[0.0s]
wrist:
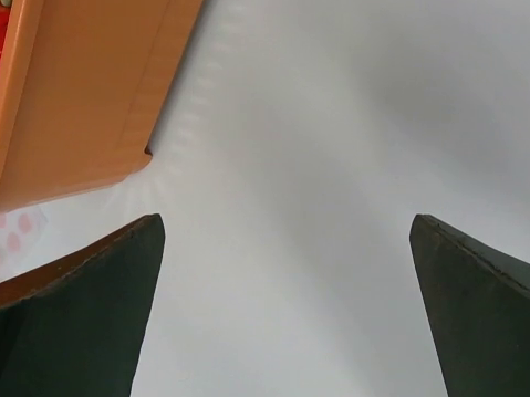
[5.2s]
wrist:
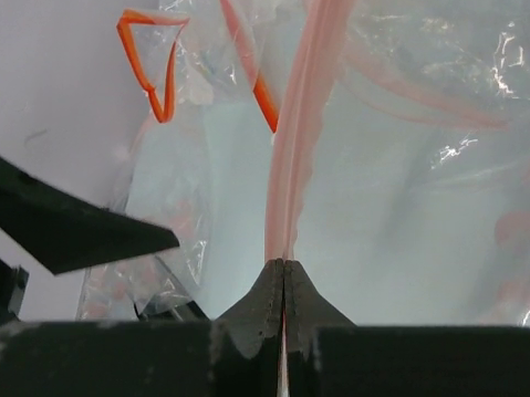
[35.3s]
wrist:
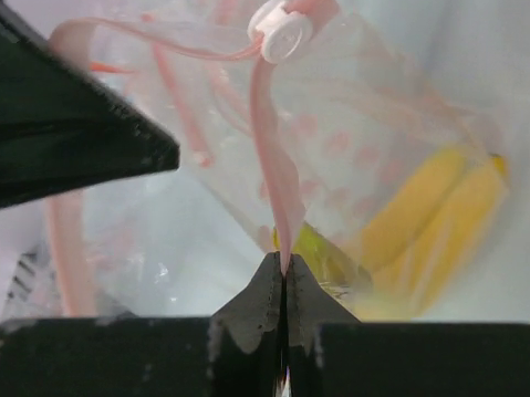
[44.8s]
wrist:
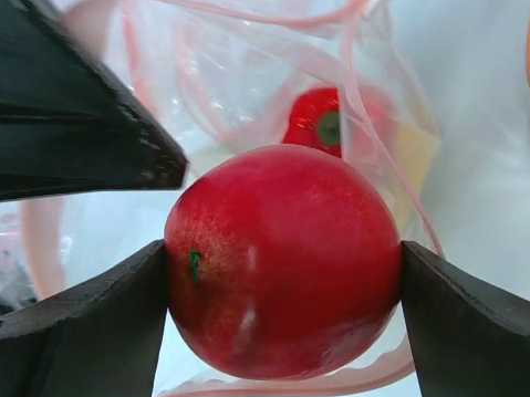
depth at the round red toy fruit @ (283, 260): 4.5 inches
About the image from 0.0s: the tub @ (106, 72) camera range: 9.4 inches
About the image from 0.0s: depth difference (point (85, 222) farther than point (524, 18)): 6.6 inches
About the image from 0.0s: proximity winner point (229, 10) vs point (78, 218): point (229, 10)
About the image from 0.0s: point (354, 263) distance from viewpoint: 9.7 inches
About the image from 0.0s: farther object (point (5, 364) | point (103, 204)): point (103, 204)
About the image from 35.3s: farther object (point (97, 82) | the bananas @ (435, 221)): the bananas @ (435, 221)
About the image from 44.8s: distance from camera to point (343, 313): 4.6 inches
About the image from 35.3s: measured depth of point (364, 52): 17.2 inches
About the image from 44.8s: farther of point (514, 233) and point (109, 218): point (109, 218)
